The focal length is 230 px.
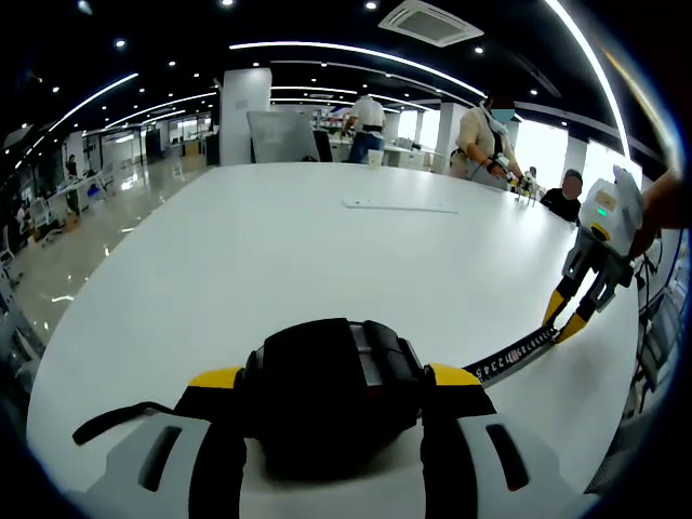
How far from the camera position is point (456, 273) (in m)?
0.301

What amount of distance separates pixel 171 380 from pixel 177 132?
5.906 metres

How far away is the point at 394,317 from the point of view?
22.2 centimetres

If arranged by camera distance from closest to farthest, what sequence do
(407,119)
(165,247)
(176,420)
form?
(176,420) → (165,247) → (407,119)

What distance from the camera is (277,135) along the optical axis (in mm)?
1110

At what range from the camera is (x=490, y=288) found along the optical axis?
27.3cm

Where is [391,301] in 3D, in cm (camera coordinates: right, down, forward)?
(4.9, 3.3, 24.3)

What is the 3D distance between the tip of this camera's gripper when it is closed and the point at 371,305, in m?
0.122

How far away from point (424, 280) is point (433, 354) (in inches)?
4.49

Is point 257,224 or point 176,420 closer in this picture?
point 176,420

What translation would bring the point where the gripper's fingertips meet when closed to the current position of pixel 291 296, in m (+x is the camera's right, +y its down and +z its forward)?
(-0.061, -0.031, 0.117)

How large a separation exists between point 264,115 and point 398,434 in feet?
4.743

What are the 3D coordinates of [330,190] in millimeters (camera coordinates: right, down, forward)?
(-44, -213, 589)

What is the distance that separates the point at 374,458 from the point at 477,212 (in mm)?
685

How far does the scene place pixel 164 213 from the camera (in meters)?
0.401

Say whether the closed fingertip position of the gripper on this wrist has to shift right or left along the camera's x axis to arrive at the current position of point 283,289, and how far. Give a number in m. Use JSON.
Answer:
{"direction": "left", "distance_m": 0.071}

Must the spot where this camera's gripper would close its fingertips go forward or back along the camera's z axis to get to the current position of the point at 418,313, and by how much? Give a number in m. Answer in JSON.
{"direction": "forward", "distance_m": 0.114}

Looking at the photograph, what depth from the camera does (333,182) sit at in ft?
2.262

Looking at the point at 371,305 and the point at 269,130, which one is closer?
the point at 371,305

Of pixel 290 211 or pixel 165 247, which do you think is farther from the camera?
pixel 290 211

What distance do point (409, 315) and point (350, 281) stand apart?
0.078m

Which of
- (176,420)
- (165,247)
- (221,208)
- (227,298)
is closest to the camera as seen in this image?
(176,420)

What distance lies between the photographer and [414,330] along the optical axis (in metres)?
0.209

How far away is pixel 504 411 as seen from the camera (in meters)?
0.127

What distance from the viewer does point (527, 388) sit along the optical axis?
140mm

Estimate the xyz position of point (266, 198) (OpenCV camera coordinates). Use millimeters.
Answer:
(-190, -171, 504)

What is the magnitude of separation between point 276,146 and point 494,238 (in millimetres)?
1176
